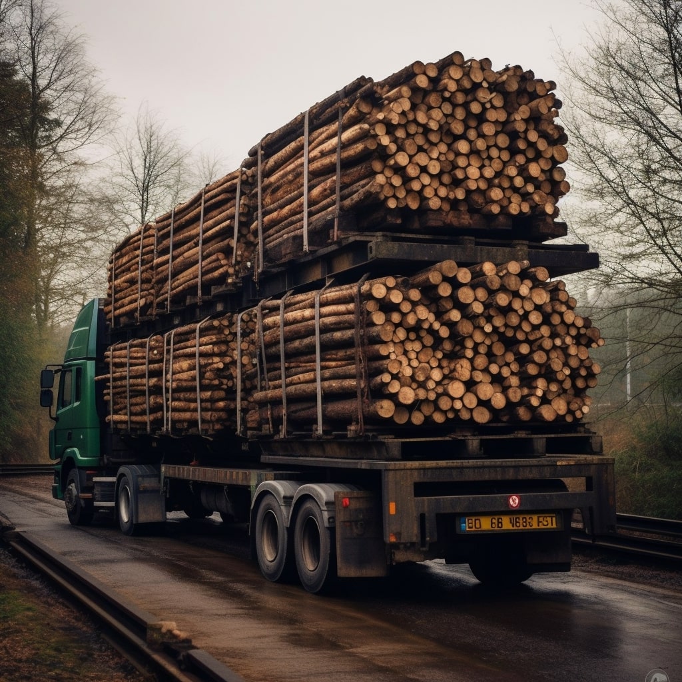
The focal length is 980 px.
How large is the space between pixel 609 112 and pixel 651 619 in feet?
40.8

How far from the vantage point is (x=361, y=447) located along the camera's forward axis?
367 inches

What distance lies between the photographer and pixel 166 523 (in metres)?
16.6

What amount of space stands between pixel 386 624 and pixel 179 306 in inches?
296

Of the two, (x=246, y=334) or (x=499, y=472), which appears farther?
(x=246, y=334)

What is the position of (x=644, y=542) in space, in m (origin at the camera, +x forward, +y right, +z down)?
(13.39, 4.15, 2.76)

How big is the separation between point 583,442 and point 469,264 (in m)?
2.12

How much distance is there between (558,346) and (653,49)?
1106 centimetres

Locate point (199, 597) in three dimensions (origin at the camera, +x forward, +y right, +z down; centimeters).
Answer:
(929, -134, 244)

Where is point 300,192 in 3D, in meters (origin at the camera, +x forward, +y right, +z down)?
(10.70, -0.44, -1.63)

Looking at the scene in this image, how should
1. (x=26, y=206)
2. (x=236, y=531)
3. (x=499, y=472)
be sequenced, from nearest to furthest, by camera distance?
(x=499, y=472) < (x=236, y=531) < (x=26, y=206)

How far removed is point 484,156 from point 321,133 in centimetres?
183

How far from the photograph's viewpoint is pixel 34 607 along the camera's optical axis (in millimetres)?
9000

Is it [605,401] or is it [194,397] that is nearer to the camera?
[194,397]

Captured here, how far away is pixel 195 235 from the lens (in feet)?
45.6

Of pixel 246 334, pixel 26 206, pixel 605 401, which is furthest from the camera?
pixel 26 206

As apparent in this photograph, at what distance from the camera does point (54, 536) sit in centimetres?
1514

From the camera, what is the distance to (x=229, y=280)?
12516 millimetres

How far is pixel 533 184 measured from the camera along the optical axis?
32.6 feet

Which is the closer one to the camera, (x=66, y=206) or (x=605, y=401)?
(x=605, y=401)

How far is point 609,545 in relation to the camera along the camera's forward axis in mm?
13312

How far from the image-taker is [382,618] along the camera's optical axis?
852 cm

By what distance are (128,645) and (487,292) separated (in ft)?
14.7
